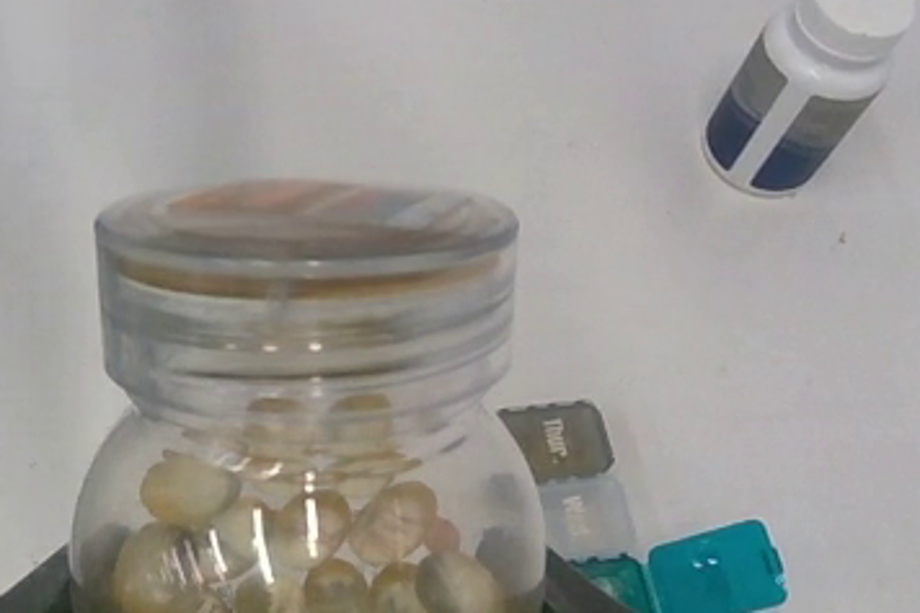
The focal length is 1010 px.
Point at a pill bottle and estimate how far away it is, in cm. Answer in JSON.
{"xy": [308, 557], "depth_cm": 8.8}
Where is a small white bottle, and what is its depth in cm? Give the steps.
Pixel: (820, 60)
Endpoints: (759, 37), (859, 116)
Size in pixels = √((859 - 759)² + (116 - 37)²) = 127 px
True size ≈ 4.9 cm
Distance from the camera = focal length · true size / size in pixels = 1010 · 4.9 / 127 = 39.0 cm
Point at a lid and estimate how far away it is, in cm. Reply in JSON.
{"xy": [854, 9], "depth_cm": 36.3}
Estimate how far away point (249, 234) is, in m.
0.086
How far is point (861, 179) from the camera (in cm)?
44.1
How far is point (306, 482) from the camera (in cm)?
8.7
